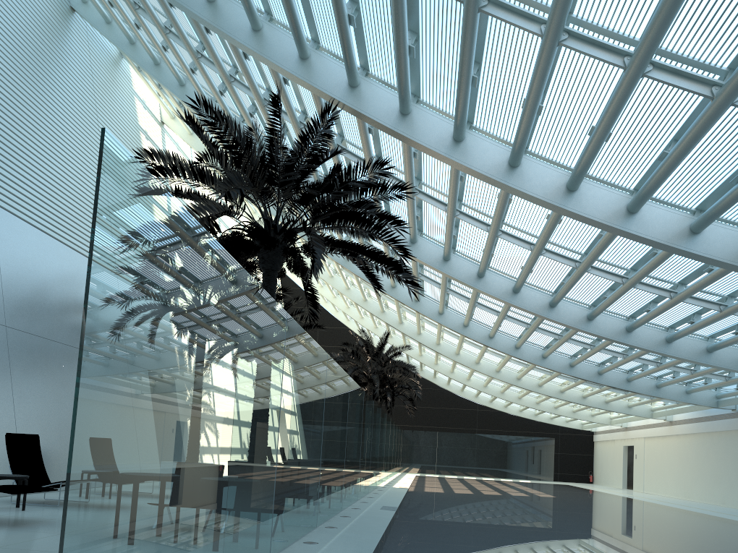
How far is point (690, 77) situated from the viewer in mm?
7126

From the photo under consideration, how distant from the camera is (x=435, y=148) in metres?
10.4

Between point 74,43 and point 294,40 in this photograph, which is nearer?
point 294,40

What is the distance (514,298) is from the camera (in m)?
15.8

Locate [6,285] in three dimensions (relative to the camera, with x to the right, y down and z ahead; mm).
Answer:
(-7187, 185, 12700)

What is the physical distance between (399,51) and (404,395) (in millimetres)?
29802

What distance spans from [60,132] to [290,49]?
336 inches

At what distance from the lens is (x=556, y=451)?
3802cm

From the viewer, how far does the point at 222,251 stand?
4831 mm

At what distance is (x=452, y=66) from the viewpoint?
9423 mm

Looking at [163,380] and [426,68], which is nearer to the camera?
[163,380]

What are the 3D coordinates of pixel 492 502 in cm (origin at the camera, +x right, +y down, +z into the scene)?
(353, 637, 1716)

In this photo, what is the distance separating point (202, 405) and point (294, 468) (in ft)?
10.9

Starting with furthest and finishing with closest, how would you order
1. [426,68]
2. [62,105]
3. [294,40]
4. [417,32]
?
[62,105], [294,40], [426,68], [417,32]

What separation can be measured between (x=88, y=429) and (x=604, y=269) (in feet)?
37.9

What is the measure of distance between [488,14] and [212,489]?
5.92 meters

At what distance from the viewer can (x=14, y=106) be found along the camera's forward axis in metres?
14.8

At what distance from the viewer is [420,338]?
91.8ft

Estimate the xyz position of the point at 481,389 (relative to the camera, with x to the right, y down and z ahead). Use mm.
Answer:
(5992, 5990, 33057)

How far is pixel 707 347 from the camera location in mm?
14945

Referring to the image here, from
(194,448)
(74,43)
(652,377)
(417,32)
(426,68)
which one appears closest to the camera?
(194,448)

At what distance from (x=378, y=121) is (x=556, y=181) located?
2933 millimetres

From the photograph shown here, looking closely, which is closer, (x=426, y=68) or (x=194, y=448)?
(x=194, y=448)
